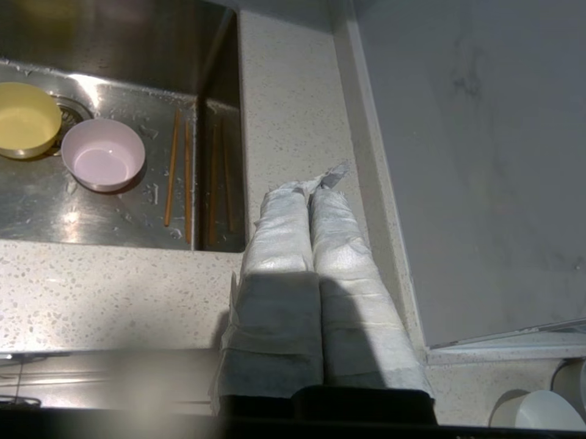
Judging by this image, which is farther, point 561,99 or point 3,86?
point 3,86

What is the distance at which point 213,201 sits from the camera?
60.1 cm

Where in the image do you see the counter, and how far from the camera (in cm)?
(295,109), 54.7 cm

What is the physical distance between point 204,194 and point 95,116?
241mm

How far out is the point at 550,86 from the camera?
33.2 centimetres

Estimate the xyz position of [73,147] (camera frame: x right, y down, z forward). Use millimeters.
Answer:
(-356, -117, 616)

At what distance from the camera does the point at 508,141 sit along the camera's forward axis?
35.8 centimetres

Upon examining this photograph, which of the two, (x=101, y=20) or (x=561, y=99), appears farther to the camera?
(x=101, y=20)

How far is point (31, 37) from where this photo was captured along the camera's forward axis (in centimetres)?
60.3

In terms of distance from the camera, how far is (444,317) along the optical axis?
396 millimetres

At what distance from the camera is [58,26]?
591 mm

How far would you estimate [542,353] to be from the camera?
1.659 ft

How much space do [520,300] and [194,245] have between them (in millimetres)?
461

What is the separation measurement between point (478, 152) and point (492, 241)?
8.7 centimetres

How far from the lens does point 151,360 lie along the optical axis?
1.333 ft

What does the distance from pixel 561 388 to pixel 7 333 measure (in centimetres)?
60.7

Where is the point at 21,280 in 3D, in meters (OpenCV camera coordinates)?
(-0.243, 0.054, 0.336)

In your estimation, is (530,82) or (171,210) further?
(171,210)
